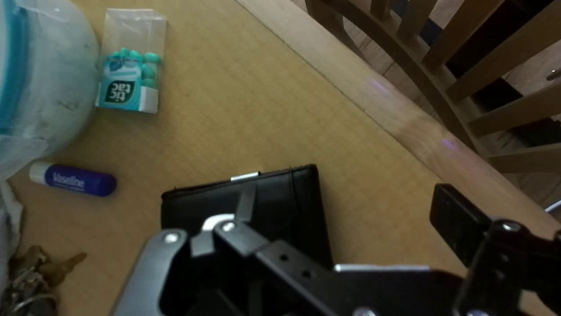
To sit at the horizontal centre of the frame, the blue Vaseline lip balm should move right.
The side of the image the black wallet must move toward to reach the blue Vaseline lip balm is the left.
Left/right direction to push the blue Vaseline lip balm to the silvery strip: right.
